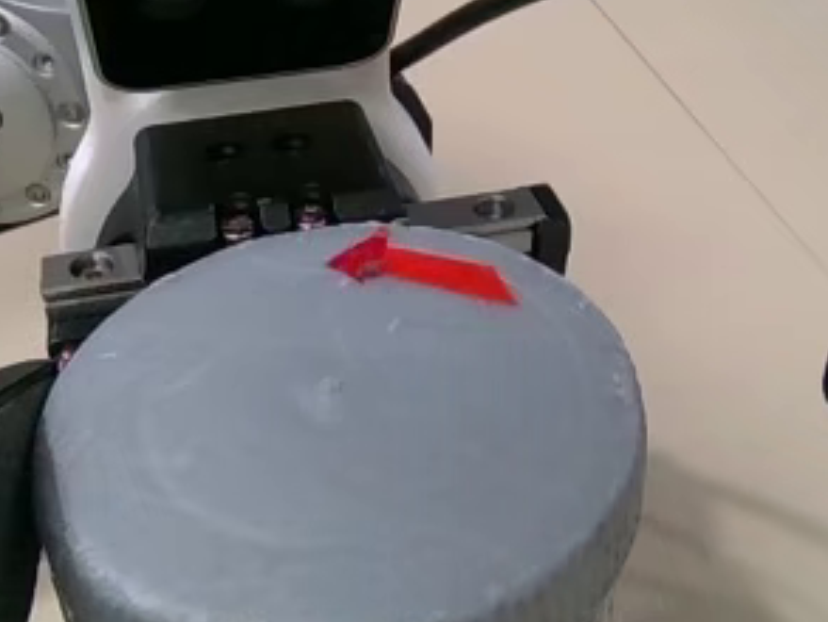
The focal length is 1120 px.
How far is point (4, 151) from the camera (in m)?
0.243
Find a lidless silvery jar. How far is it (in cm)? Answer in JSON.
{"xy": [340, 504], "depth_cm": 8.3}
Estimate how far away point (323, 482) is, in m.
0.084
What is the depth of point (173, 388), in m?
0.094
